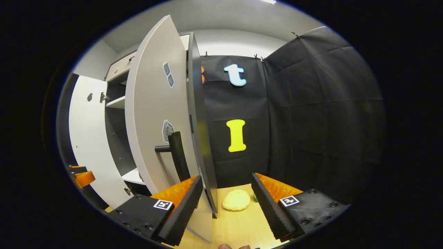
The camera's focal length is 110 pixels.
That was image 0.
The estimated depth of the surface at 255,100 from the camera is 40.9 inches.
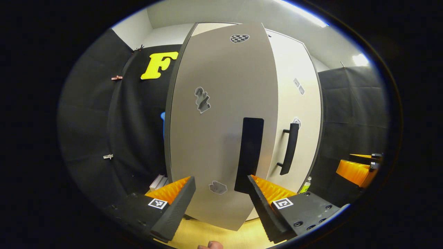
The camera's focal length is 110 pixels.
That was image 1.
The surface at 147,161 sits 28.1 inches from the camera.
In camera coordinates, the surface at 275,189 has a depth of 3.6 inches.
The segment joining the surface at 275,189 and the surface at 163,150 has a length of 33.8 inches.
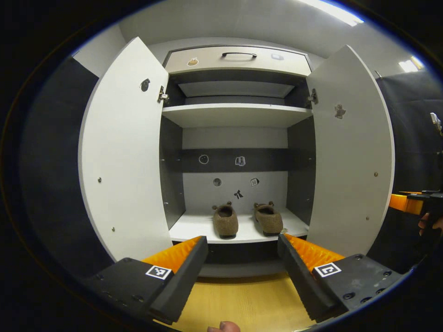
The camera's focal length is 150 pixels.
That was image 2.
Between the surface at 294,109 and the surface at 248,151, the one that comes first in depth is the surface at 294,109.
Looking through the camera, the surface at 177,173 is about 23.7 inches away.
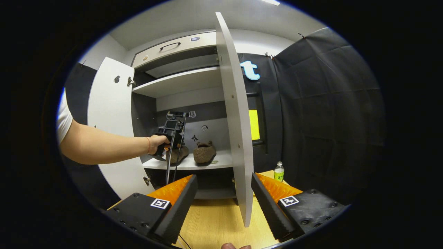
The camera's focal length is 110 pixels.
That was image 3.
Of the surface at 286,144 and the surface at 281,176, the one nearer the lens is the surface at 281,176.
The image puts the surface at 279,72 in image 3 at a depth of 39.8 inches.
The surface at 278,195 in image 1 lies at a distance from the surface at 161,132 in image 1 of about 33.7 inches.
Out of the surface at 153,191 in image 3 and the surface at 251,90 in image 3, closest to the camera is the surface at 153,191 in image 3.
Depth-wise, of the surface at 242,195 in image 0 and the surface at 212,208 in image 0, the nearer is the surface at 212,208 in image 0.
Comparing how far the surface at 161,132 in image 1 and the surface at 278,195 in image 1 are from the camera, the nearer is the surface at 278,195 in image 1.
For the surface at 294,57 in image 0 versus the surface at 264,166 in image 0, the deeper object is the surface at 264,166 in image 0.
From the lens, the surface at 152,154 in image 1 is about 28.8 inches away.
